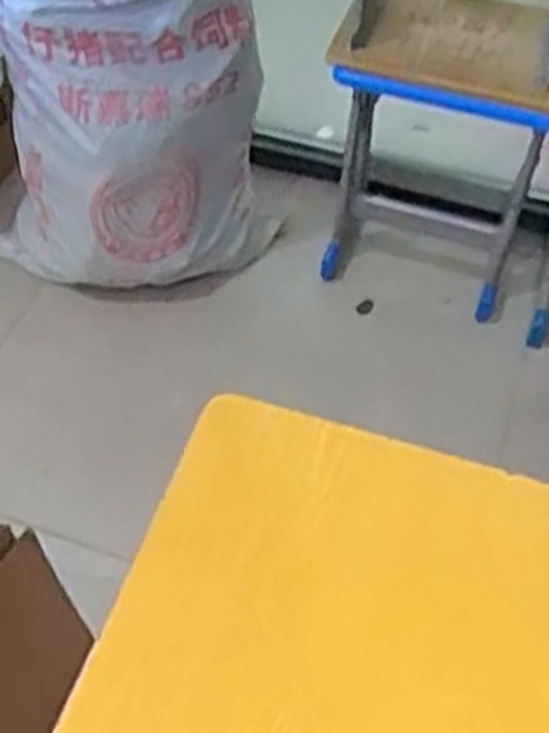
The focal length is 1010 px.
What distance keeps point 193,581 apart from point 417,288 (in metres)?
1.126

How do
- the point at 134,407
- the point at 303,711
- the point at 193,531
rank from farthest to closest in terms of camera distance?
the point at 134,407 > the point at 193,531 > the point at 303,711

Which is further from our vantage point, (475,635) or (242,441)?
(242,441)

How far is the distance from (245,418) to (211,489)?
5.0cm

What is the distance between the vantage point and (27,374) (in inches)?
60.84

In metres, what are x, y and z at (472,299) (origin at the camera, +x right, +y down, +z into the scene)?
(0.303, -0.104, 1.583)

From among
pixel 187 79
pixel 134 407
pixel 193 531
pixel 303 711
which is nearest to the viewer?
pixel 303 711

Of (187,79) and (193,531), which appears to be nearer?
(193,531)

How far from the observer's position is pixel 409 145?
1.720 metres

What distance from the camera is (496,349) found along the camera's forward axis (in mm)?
1628

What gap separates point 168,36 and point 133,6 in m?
0.059

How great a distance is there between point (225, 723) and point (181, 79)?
986mm

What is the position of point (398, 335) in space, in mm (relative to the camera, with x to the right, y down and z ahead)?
(196, -50, 1627)

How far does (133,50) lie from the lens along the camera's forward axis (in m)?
1.298

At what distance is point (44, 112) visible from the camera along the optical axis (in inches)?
57.01

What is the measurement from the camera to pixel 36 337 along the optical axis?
164.4 centimetres

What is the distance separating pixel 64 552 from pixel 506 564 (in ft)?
2.859

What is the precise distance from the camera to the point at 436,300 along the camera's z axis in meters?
1.606

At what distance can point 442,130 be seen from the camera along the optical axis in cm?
169.9

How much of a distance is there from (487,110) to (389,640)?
3.194 feet

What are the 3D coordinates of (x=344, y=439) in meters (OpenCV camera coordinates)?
(0.041, 0.043, 0.606)

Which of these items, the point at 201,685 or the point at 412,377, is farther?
the point at 412,377

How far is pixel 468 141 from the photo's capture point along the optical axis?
1.716 meters
